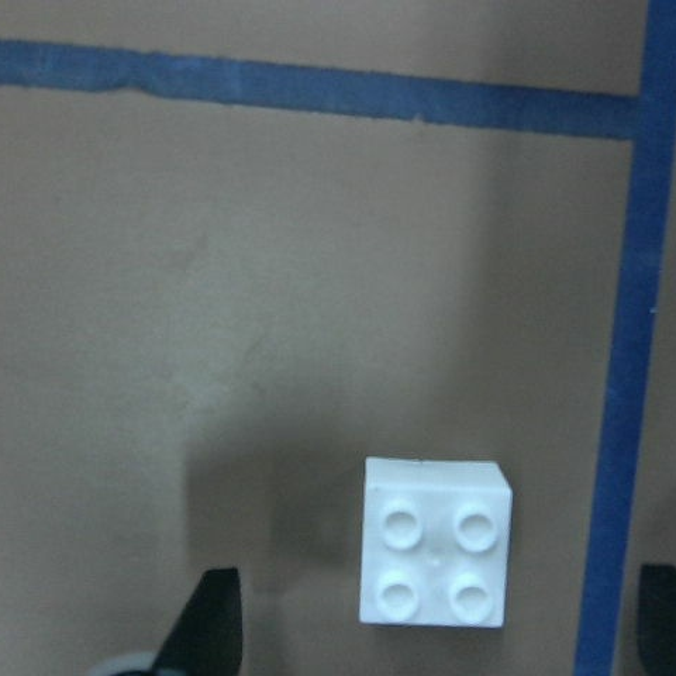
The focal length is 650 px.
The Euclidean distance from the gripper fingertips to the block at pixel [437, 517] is 1 inch.
